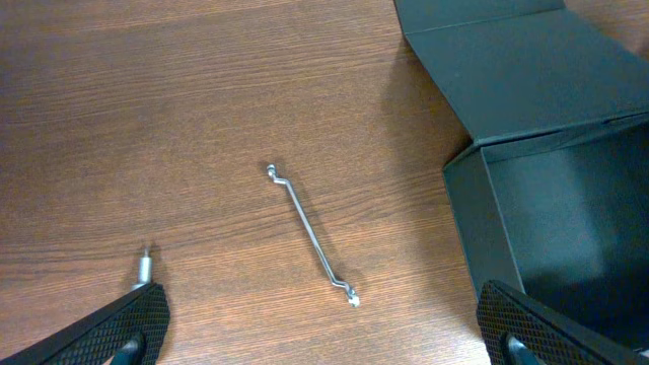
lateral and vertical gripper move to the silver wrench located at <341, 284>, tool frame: Right by 1.6 cm / down by 15.3 cm.
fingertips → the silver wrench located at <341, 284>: 22.9 cm.
